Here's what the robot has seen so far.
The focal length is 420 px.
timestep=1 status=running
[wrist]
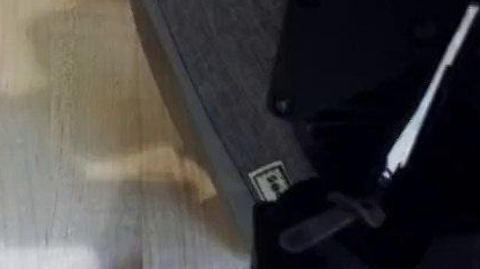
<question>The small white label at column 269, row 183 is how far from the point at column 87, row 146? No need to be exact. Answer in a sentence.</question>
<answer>As the crow flies, the point at column 87, row 146 to the small white label at column 269, row 183 is 4 inches.</answer>
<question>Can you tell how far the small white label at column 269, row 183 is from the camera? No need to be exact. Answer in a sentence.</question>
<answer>The small white label at column 269, row 183 has a depth from the camera of 9 inches.</answer>
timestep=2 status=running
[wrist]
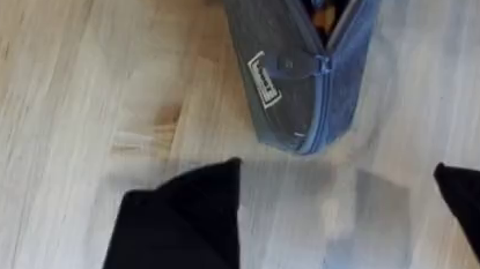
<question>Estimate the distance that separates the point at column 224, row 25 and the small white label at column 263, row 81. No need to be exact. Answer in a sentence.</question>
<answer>Between the point at column 224, row 25 and the small white label at column 263, row 81, the distance is 3 inches.</answer>
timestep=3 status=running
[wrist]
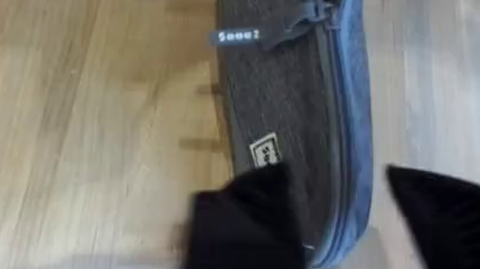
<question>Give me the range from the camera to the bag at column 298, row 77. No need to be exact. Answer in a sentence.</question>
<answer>The bag at column 298, row 77 is at a depth of 9 inches.</answer>
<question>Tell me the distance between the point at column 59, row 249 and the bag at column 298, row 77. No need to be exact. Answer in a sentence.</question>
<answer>The estimated distance from the bag at column 298, row 77 to the point at column 59, row 249 is 7 inches.</answer>
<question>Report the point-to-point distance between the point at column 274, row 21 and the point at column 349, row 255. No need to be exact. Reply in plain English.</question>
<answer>Straight-line distance, the point at column 274, row 21 to the point at column 349, row 255: 6 inches.</answer>
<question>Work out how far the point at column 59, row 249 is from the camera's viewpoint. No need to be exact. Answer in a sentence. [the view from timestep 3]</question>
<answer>The distance from the camera to the point at column 59, row 249 is 10 inches.</answer>
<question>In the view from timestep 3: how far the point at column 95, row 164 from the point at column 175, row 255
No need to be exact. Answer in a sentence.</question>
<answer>The point at column 95, row 164 and the point at column 175, row 255 are 3 inches apart.</answer>
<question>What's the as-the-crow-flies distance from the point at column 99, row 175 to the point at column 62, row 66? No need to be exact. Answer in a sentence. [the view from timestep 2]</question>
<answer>Taking depth into account, the point at column 99, row 175 and the point at column 62, row 66 are 4 inches apart.</answer>
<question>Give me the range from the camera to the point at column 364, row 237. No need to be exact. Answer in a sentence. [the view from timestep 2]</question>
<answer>The camera sees the point at column 364, row 237 at a depth of 13 inches.</answer>
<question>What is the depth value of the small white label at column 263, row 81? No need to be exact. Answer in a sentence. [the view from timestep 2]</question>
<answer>From the lens, the small white label at column 263, row 81 is about 12 inches away.</answer>
